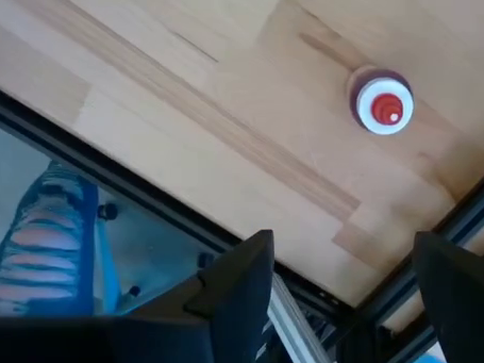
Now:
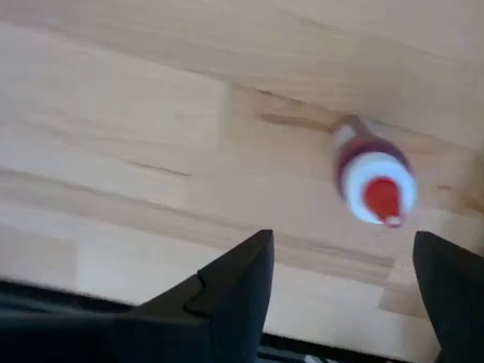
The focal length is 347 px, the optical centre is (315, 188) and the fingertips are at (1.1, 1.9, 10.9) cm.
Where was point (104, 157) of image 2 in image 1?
[149, 15]
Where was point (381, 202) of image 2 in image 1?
[382, 117]
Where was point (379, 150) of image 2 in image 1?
[393, 78]
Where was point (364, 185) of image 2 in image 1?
[372, 101]
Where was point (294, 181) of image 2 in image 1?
[306, 102]
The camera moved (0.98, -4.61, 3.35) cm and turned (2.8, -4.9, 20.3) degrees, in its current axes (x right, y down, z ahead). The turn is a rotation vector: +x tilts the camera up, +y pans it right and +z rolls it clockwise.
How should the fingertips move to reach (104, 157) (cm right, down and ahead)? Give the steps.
In image 1: (149, 15)
Lens distortion: small
Corrected for the turn = (149, 15) rotated by (-2.8, 4.9, -20.3) degrees = (143, 101)
Parallax in y = 101 - 157 = -56 px
Pixels from centre = 101 - 188 = -87 px
Depth = (focal length · move down - pixels from centre · move ahead) / parallax = (347 · (-4.61) - (-87) · 3.35) / (-56) = (-1599.67 - (-291.45)) / (-56) = -1308.22 / (-56) = 23.4 cm
Right of the camera = (x - centre x) · depth / focal length = (104 - 315) · 23.4 / 347 = -14.2 cm
Down from the camera = (y - centre y) · depth / focal length = (157 - 188) · 23.4 / 347 = -2.1 cm
From the fingertips = (right, down, depth) - fingertips = (-14.2, -2.1, 23.4) - (1.1, 1.9, 10.9) = (-15.3, -4.0, 12.5) cm
Between the fingers? no
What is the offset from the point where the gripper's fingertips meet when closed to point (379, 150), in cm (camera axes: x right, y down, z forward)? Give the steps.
In image 1: (393, 78)
Lens distortion: small
Corrected for the turn = (393, 78) rotated by (-2.8, 4.9, -20.3) degrees = (382, 69)
Parallax in y = 69 - 150 = -81 px
Pixels from centre = 69 - 188 = -119 px
Depth = (focal length · move down - pixels from centre · move ahead) / parallax = (347 · (-4.61) - (-119) · 3.35) / (-81) = (-1599.67 - (-398.65)) / (-81) = -1201.02 / (-81) = 14.8 cm
Right of the camera = (x - centre x) · depth / focal length = (379 - 315) · 14.8 / 347 = 2.7 cm
Down from the camera = (y - centre y) · depth / focal length = (150 - 188) · 14.8 / 347 = -1.6 cm
From the fingertips = (right, down, depth) - fingertips = (2.7, -1.6, 14.8) - (1.1, 1.9, 10.9) = (1.6, -3.5, 3.9) cm
Between the fingers? no
